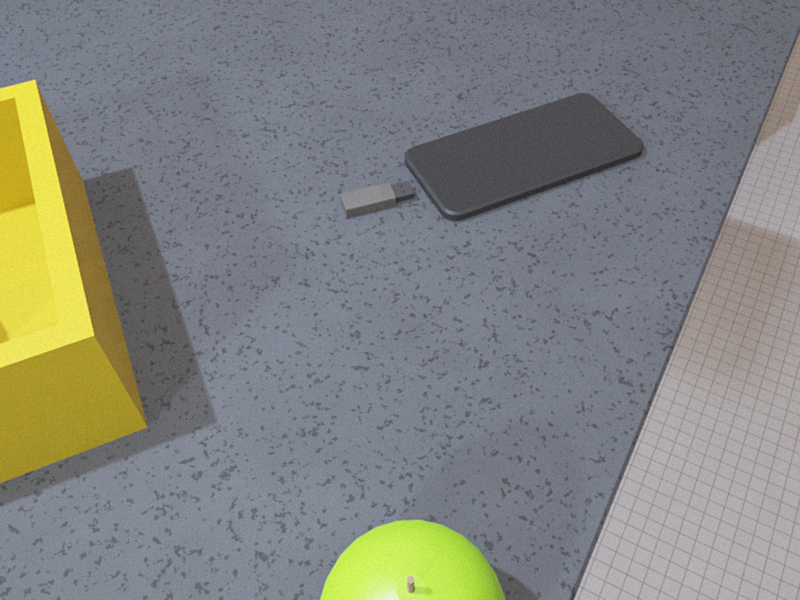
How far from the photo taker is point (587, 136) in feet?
1.56

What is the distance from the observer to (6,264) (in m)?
0.43

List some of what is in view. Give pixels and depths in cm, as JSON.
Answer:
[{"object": "plug", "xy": [375, 198], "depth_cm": 44.5}]

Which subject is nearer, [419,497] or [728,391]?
[419,497]

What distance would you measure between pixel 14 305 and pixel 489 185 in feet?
0.92

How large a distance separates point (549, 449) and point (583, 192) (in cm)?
18.1

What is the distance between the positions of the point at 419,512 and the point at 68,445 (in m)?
0.17

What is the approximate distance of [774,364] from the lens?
141.6cm

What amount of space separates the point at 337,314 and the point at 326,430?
0.07 m

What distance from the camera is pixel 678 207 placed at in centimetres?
44.5

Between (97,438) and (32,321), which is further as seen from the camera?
(32,321)

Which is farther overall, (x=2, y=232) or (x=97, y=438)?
(x=2, y=232)

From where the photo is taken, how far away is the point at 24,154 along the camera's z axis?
1.425ft

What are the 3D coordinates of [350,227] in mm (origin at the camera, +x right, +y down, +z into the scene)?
(-30, -44, 442)

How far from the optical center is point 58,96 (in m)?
0.54

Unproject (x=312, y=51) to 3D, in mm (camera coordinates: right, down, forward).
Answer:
(-67, -190, 564)

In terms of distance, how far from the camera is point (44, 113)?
15.95 inches

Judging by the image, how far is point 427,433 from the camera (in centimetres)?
35.2
